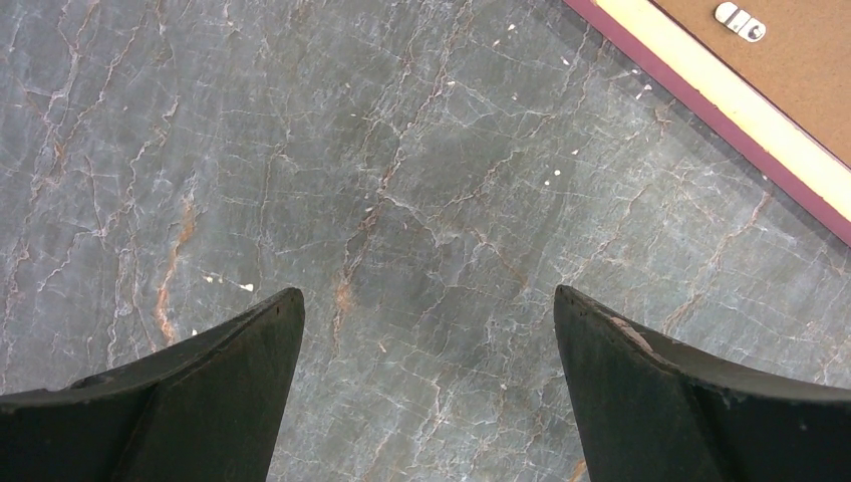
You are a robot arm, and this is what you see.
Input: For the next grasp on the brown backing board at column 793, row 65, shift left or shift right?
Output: right
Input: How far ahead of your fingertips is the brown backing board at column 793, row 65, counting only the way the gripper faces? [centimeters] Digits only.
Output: 11.3
